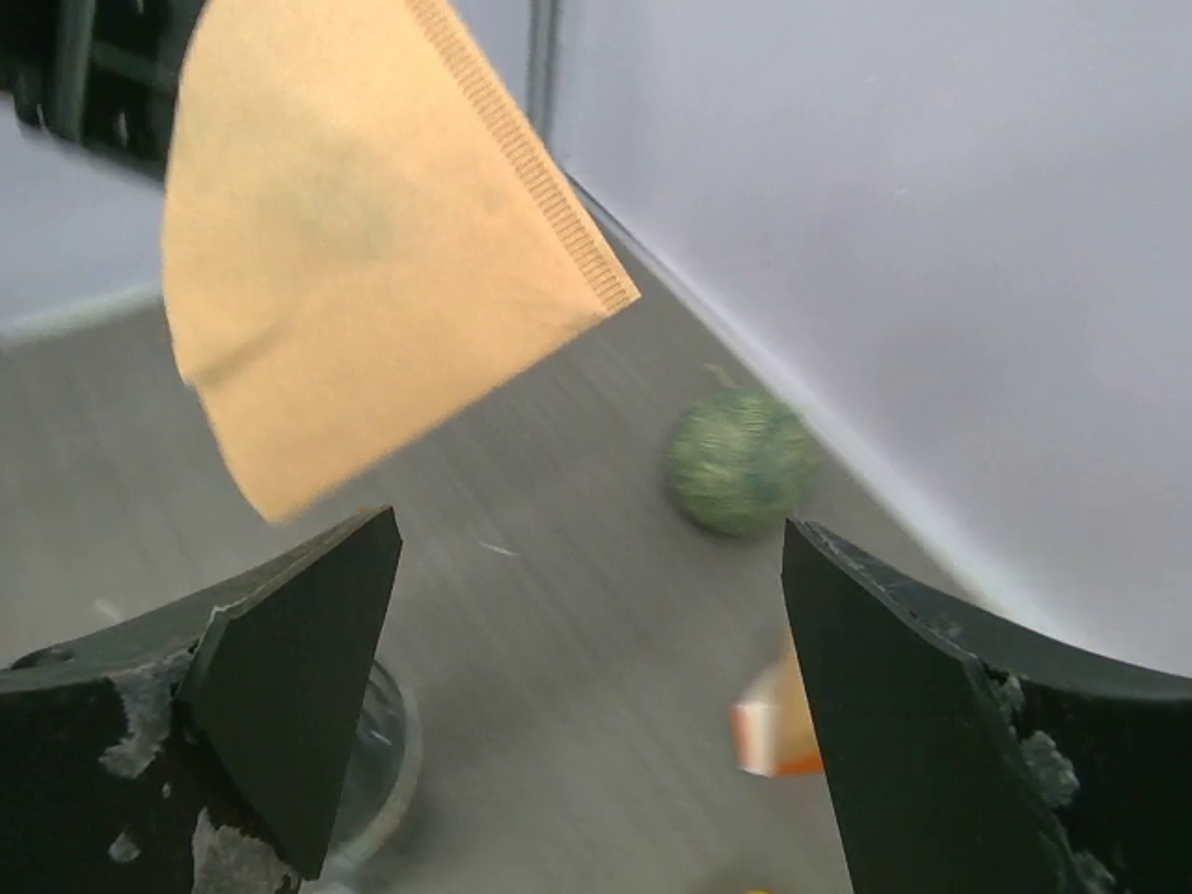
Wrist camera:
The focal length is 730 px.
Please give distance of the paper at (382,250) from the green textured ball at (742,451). 16.5 inches
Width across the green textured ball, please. 4.4 inches
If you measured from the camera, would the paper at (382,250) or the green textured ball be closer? The paper
